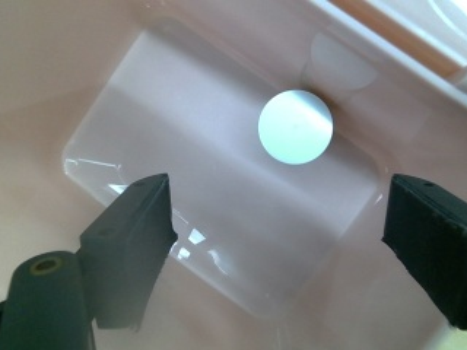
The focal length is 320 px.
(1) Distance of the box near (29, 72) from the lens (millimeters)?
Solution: roughly 176 mm
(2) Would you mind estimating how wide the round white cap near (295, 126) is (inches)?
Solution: roughly 1.6 in
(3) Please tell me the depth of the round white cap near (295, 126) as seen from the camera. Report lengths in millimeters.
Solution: roughly 170 mm
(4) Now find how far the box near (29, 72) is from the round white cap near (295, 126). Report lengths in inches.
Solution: roughly 5.9 in
